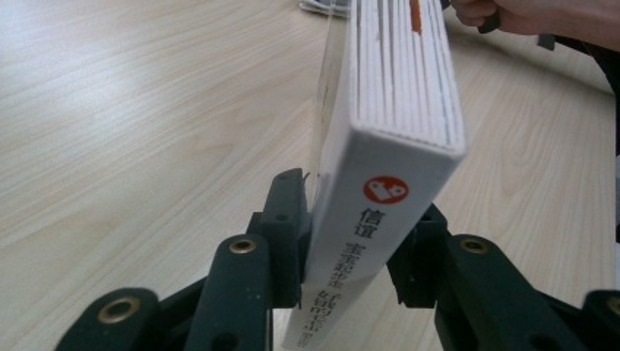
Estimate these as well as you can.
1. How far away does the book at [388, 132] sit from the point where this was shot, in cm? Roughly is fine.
~5 centimetres.
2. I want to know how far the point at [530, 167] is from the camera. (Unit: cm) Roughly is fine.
~24 centimetres.
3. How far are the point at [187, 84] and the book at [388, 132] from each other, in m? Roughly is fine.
~0.23 metres.
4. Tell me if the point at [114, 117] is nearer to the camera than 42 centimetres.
Yes.
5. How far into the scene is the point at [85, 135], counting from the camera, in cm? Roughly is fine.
~19 centimetres.
